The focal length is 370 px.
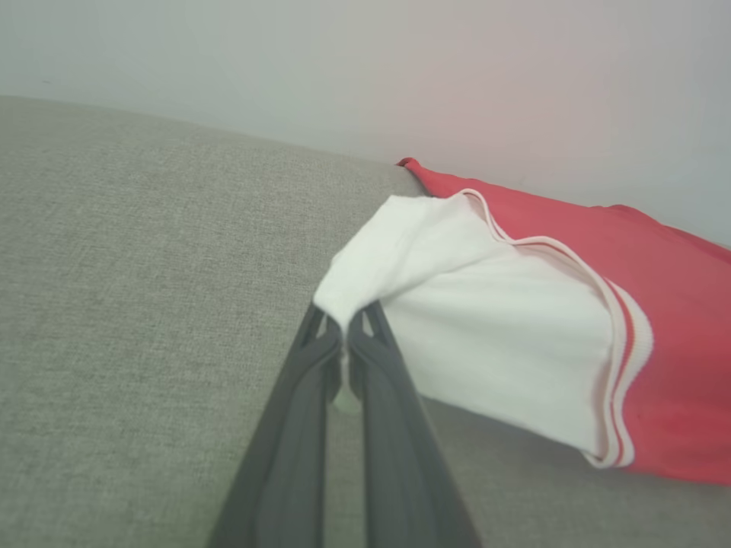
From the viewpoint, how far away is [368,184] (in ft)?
0.994

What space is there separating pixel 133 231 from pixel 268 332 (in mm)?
97

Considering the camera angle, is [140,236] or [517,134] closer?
[140,236]

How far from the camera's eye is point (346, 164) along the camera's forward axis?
32.5 centimetres

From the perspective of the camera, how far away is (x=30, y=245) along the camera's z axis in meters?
0.174

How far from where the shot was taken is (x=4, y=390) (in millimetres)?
129

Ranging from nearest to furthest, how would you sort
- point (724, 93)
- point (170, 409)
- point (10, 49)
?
1. point (170, 409)
2. point (10, 49)
3. point (724, 93)

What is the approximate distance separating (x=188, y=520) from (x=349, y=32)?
44.4cm

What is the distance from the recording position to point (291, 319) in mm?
183

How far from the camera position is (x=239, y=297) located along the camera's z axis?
184 millimetres

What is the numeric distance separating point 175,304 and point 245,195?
0.329 feet

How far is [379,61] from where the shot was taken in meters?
0.417

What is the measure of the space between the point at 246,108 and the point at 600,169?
497mm

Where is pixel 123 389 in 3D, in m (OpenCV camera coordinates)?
(-0.093, 0.045, 0.141)

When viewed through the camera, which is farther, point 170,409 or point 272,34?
point 272,34

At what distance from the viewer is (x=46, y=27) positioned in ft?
1.221

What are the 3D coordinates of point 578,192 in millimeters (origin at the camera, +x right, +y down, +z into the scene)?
(322, -124, 563)

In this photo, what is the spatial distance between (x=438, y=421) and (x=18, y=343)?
0.580 ft

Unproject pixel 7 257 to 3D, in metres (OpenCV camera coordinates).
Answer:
(-0.170, -0.008, 0.166)

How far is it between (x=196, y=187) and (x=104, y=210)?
0.180ft

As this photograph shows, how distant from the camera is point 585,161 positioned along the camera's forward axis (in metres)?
0.526

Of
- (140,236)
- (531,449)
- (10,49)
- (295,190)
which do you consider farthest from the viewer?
(10,49)

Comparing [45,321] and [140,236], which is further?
[140,236]
